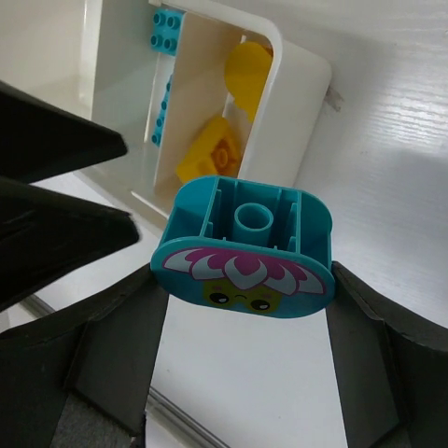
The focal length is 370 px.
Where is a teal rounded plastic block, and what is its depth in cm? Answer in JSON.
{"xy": [245, 247], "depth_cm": 11.1}
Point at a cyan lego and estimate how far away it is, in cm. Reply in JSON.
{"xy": [165, 19], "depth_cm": 28.6}
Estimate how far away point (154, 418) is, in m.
0.479
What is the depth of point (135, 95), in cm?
32.2
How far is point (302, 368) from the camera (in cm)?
32.1
